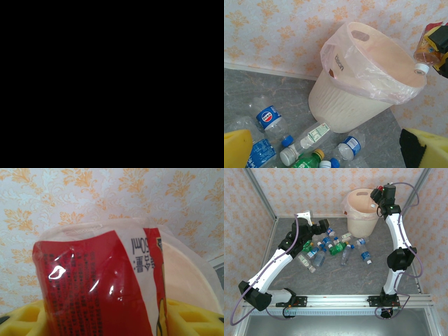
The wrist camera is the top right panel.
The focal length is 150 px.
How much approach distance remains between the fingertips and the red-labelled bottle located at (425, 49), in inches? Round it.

11

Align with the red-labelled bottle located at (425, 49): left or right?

right

